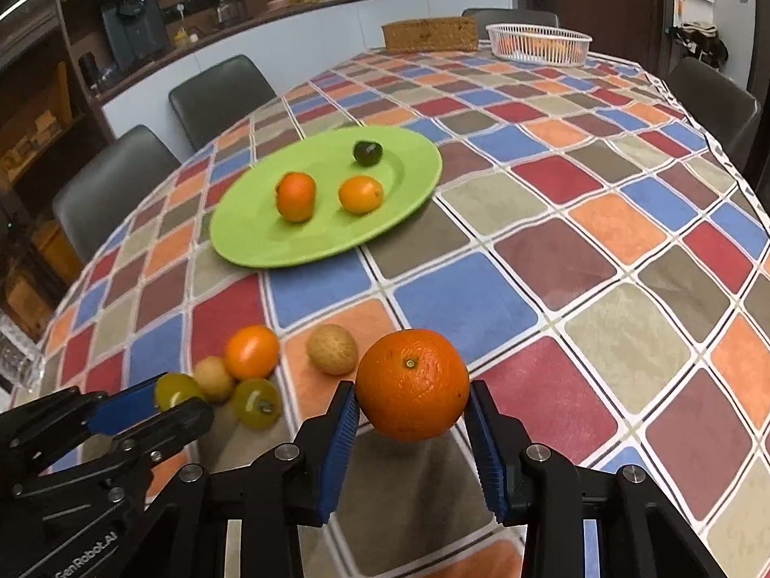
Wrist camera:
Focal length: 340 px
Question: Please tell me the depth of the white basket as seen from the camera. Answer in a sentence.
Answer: In this image, the depth of the white basket is roughly 22.7 inches.

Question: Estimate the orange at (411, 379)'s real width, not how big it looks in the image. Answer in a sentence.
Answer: Width-wise, the orange at (411, 379) comes in at 1.5 inches.

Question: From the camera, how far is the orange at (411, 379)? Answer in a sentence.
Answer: The orange at (411, 379) appears at a camera distance of 4.0 inches.

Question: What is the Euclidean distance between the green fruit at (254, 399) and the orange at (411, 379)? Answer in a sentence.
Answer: From the green fruit at (254, 399) to the orange at (411, 379) it is 3.8 inches.

